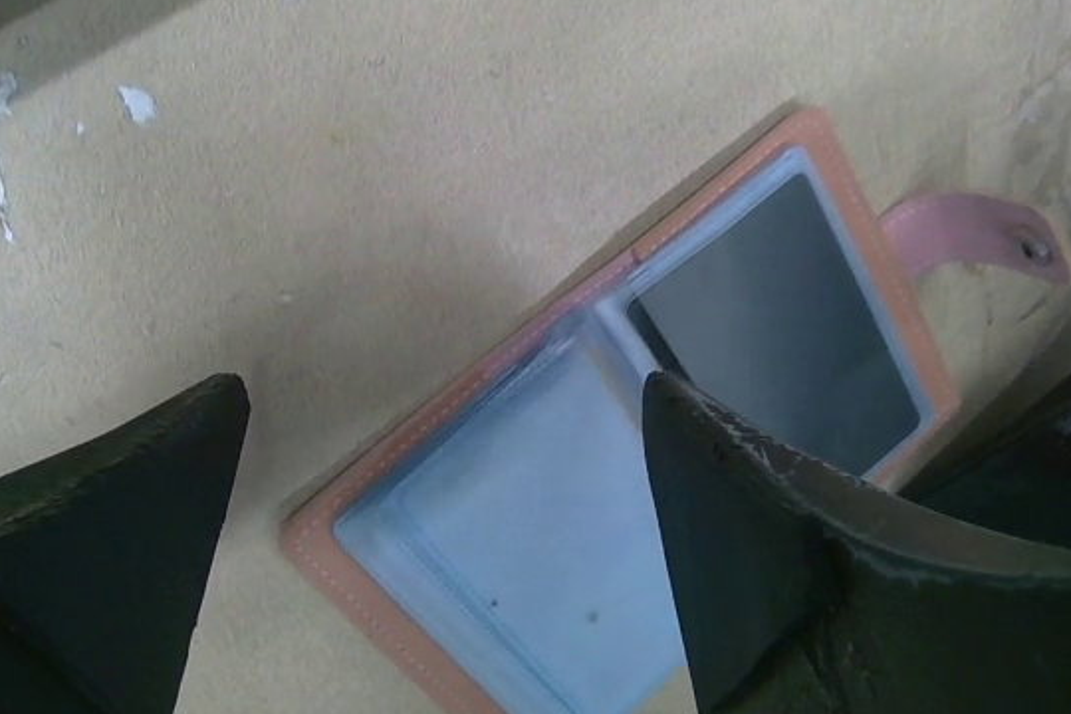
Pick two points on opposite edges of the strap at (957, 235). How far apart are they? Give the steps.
Actual span ≈ 4.0 cm
Edges: (884, 233), (1063, 240)
Span in pixels = √((1063 - 884)² + (240 - 233)²) = 179 px
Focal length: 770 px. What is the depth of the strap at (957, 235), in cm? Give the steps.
Distance = focal length · actual span / span in pixels = 770 · 4.0 / 179 = 17.2 cm
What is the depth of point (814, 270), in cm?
18.6
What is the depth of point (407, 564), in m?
0.167
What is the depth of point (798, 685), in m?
0.077
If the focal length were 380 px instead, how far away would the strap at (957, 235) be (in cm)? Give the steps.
Distance = focal length · actual span / span in pixels = 380 · 4.0 / 179 = 8.5 cm
